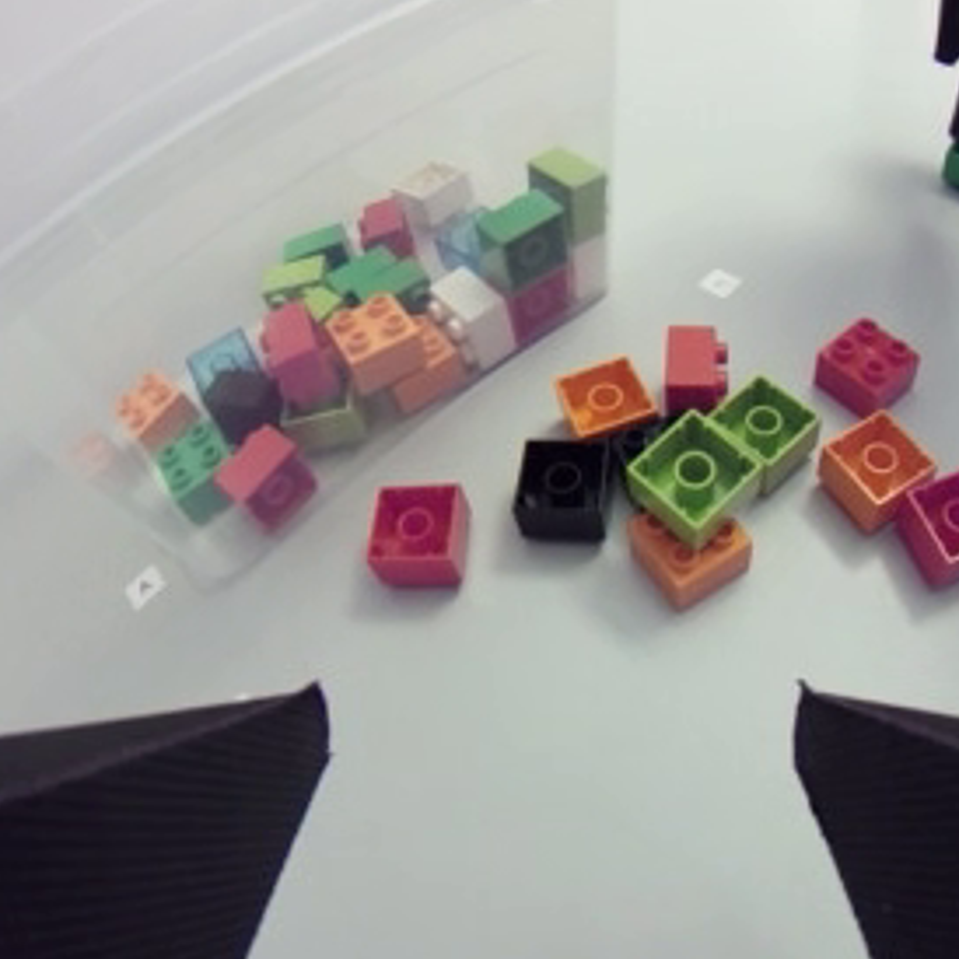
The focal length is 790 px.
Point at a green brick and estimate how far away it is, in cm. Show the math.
Location: (687, 477)
Edges: (654, 442), (730, 509)
Span in pixels = sqrt((730 - 654)^2 + (509 - 442)^2) = 101 px
Real span ≈ 3.4 cm
Depth = focal length * real span / span in pixels = 790 * 3.4 / 101 = 26.6 cm
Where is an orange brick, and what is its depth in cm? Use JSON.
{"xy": [687, 568], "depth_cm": 25.8}
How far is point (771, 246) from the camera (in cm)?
36.9
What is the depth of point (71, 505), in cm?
34.6
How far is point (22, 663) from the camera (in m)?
0.299
